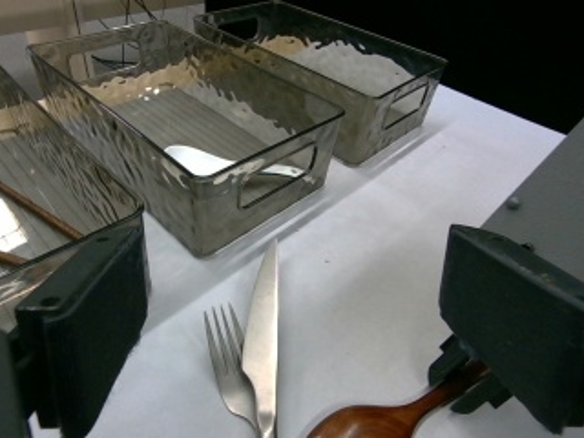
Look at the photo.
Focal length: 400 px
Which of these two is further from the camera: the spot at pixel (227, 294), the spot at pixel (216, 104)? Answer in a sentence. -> That's the spot at pixel (216, 104).
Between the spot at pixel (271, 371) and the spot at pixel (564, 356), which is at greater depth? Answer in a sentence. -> My answer is the spot at pixel (271, 371).
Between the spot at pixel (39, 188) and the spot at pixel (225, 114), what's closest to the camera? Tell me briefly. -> Closer: the spot at pixel (39, 188)
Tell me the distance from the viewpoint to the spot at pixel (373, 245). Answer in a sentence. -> I'd say 33 cm.
